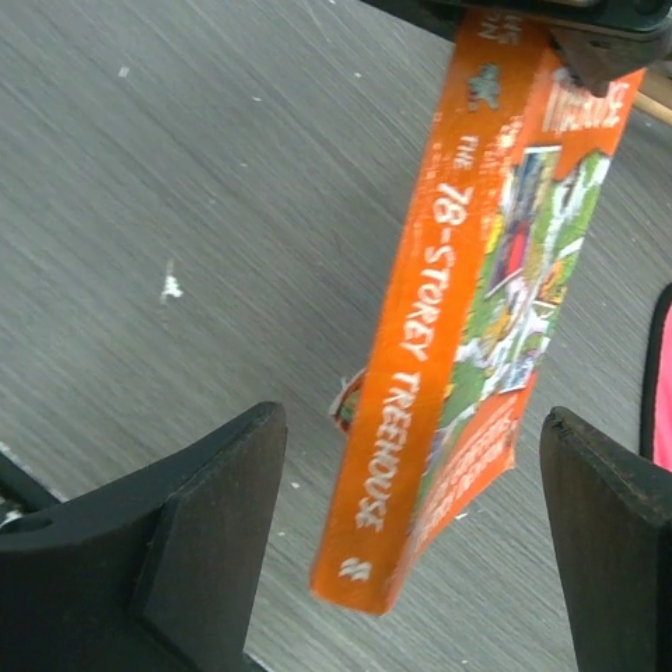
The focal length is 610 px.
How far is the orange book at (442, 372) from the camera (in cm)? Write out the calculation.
True size ~ 14.9 cm
Edges: (362, 611), (552, 50)
Apparent size = sqrt((552 - 362)**2 + (611 - 50)**2) = 592 px
Depth = focal length * true size / apparent size = 610 * 14.9 / 592 = 15.4 cm
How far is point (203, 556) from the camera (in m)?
0.095
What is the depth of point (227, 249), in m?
0.313
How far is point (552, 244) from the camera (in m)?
0.213
